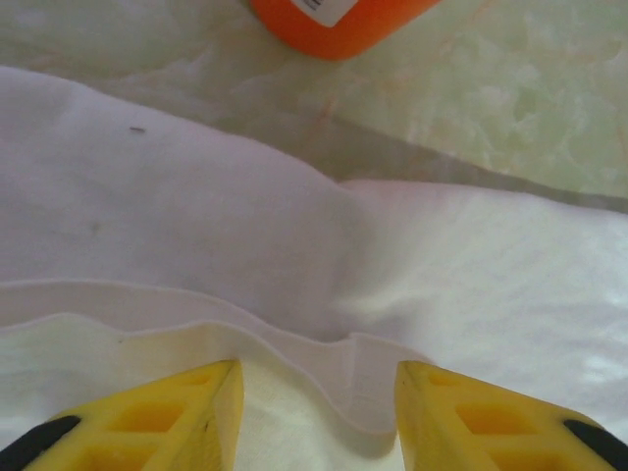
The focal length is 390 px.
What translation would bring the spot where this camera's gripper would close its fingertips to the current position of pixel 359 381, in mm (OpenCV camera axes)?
(17, 29, 59)

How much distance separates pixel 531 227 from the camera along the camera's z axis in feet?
0.521

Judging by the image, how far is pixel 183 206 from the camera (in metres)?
0.108

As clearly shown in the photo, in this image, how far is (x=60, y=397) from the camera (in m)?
0.101

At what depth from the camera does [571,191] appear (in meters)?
0.166

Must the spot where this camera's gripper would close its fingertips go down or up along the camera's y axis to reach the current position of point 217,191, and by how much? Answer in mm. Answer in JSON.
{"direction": "up", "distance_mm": 42}

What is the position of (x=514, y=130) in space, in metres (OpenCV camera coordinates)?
(0.079, -0.041, 0.150)

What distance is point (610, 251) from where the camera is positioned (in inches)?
7.10

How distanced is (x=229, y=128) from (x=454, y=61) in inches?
3.33

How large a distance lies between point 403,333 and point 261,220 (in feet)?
0.222

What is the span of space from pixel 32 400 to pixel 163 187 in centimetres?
6.5

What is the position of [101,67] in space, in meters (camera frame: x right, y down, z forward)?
(-0.054, -0.043, 0.097)

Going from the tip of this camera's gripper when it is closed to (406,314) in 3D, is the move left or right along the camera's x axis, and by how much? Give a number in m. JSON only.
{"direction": "right", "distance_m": 0.033}

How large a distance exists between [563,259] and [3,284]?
0.201m

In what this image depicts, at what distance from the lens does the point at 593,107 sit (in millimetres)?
165

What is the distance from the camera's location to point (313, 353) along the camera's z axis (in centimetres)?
14.6

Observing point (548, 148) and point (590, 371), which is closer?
point (548, 148)

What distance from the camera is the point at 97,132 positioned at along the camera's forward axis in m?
0.098

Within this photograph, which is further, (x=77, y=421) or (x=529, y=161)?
(x=529, y=161)

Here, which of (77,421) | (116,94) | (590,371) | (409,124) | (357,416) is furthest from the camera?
(590,371)

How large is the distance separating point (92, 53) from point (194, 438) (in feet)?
0.304

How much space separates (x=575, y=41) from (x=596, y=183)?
61mm

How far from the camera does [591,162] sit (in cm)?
16.8

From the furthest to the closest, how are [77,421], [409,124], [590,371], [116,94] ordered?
[590,371], [409,124], [116,94], [77,421]

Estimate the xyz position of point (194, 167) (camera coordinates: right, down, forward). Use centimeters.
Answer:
(-3.3, -1.9, 10.8)

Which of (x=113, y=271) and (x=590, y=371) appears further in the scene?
(x=590, y=371)

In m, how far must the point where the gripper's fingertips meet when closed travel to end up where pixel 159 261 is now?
0.051
